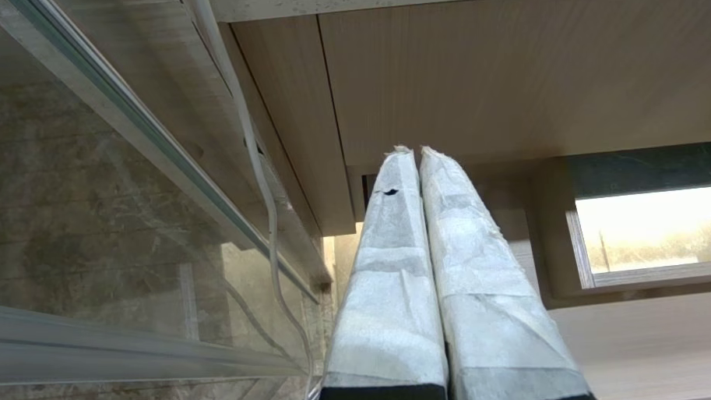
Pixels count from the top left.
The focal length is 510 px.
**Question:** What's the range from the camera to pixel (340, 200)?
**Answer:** 26.3 inches

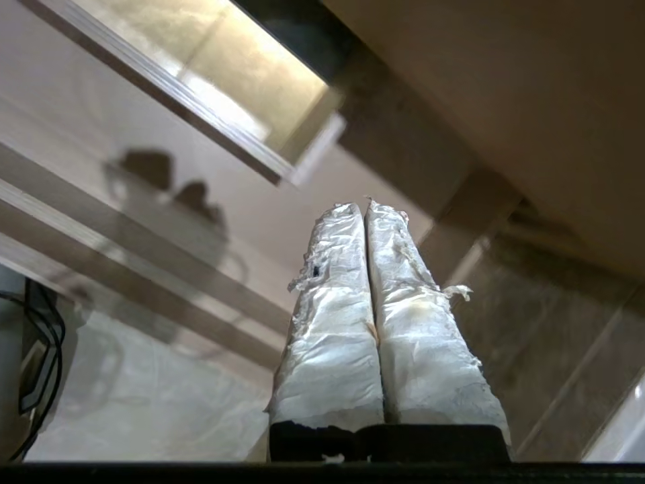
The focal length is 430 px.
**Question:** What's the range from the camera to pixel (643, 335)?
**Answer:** 15.1 inches

